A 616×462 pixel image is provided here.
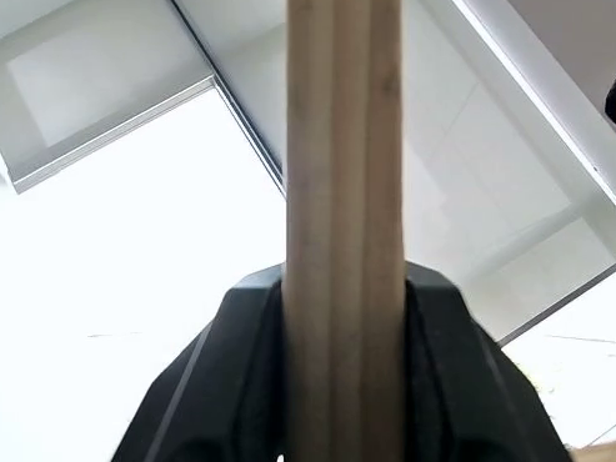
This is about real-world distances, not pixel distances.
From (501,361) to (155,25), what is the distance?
197.0cm

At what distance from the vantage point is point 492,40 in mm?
1533

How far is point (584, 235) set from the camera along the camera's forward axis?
60.32 inches

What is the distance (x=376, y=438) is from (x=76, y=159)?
1879 mm

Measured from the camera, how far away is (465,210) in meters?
1.585

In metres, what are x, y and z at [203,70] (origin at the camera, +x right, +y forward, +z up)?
(-0.435, 1.667, 0.673)

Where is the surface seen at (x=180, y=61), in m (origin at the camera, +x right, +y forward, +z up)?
(-0.527, 1.671, 0.707)

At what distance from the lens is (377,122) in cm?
7.7

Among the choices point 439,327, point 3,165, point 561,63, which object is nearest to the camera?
point 439,327

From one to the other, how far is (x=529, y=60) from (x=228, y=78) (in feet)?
4.014

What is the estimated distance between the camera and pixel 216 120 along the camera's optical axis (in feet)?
5.508

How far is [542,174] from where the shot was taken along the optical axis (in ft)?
5.205

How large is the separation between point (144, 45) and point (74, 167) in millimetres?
584

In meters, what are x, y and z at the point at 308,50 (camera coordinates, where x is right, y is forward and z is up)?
(0.000, 0.079, 0.037)

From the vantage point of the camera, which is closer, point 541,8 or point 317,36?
point 317,36

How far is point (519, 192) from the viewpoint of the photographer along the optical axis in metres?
1.585

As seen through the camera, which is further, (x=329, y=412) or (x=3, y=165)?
(x=3, y=165)

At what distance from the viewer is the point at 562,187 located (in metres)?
1.567

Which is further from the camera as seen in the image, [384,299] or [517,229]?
[517,229]

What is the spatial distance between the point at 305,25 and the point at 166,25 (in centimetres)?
190.1

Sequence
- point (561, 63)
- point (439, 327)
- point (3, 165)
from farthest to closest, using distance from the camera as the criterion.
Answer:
point (3, 165) → point (561, 63) → point (439, 327)

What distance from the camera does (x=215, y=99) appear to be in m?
1.689

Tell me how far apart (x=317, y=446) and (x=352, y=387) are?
0.041 ft
